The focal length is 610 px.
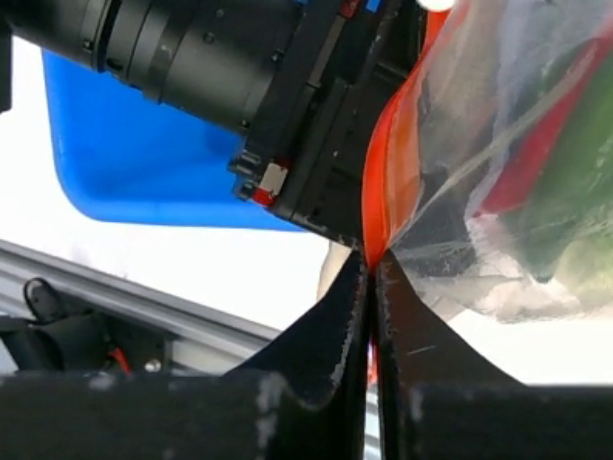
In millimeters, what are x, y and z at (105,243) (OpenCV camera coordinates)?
(-207, 10, 656)

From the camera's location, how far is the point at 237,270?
571 millimetres

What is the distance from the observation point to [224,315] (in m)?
0.588

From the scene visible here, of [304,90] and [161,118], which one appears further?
[161,118]

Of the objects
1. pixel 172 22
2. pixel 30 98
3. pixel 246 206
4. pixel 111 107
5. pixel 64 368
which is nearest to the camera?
pixel 172 22

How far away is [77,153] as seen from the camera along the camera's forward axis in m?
0.462

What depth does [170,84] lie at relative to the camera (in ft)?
0.748

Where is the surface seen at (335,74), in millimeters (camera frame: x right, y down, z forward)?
(10, -58, 222)

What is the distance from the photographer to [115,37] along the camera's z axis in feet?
0.705

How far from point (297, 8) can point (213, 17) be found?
0.109 feet

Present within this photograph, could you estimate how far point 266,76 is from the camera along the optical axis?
0.224 metres

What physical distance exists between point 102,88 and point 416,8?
1.064 ft

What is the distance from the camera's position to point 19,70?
0.681 m

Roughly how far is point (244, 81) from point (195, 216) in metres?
0.200

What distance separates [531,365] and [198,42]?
1.126ft

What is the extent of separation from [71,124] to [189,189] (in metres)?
0.096

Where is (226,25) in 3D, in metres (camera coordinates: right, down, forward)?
(-0.029, -0.074, 0.220)

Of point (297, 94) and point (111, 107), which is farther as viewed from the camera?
point (111, 107)

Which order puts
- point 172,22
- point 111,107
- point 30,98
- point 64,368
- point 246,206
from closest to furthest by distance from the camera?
1. point 172,22
2. point 246,206
3. point 111,107
4. point 64,368
5. point 30,98

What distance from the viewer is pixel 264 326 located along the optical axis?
56.5 cm

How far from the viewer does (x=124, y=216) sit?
17.67 inches

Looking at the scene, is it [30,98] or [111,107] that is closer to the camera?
[111,107]

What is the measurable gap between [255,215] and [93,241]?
0.338 m
